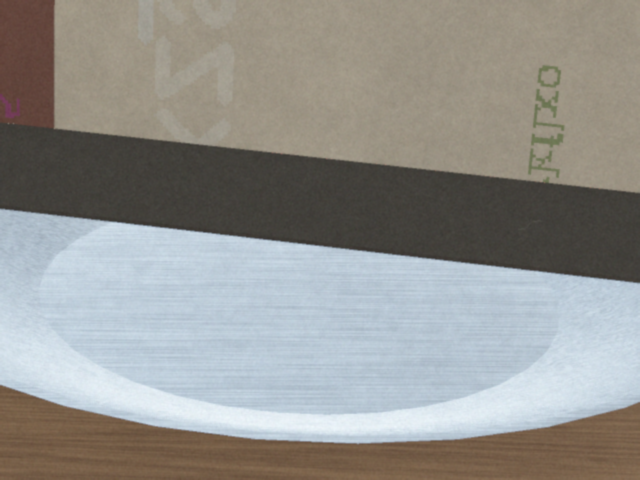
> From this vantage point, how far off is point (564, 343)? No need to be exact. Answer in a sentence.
Measured from the camera, point (564, 343) is 48 cm away.
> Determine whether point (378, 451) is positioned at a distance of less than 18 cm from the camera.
Nope.
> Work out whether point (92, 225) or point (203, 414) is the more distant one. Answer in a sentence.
In terms of distance to the camera, between point (92, 225) and point (203, 414) the larger belongs to point (92, 225).
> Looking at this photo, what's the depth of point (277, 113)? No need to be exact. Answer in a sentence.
The range from the camera to point (277, 113) is 22 cm.
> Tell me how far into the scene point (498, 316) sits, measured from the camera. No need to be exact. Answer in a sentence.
By my estimate, point (498, 316) is 49 cm from the camera.
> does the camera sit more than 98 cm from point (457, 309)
Nope.
